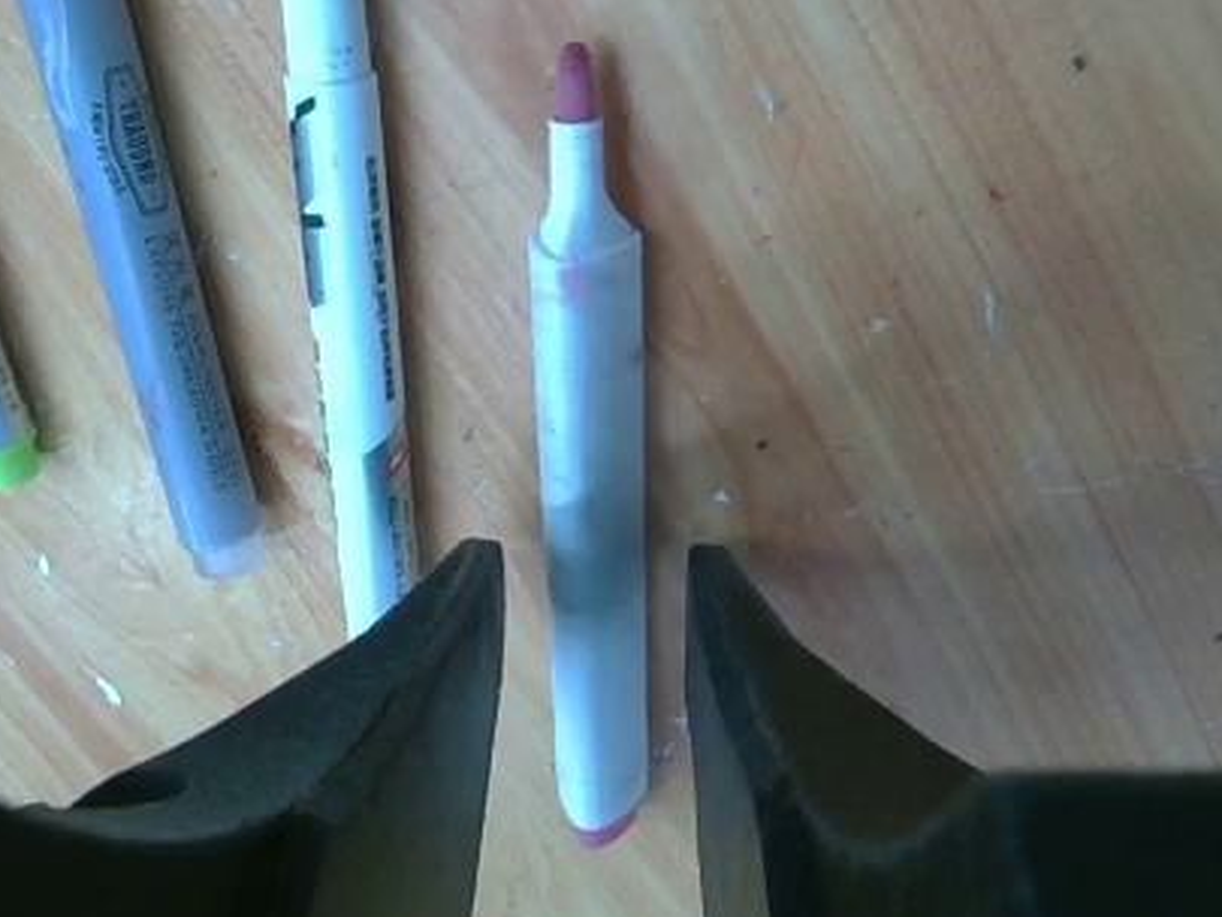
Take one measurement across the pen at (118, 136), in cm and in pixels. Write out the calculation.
True size ≈ 1.1 cm
Opposite edges: (63, 153), (156, 126)
Apparent size = sqrt((156 - 63)^2 + (153 - 126)^2) = 97 px
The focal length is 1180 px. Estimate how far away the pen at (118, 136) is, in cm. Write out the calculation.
Depth = focal length * true size / apparent size = 1180 * 1.1 / 97 = 13.4 cm
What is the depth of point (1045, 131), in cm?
11.5
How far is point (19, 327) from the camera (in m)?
0.164
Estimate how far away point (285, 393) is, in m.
0.157
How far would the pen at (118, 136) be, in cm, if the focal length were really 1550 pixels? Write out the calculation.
Depth = focal length * true size / apparent size = 1550 * 1.1 / 97 = 17.6 cm
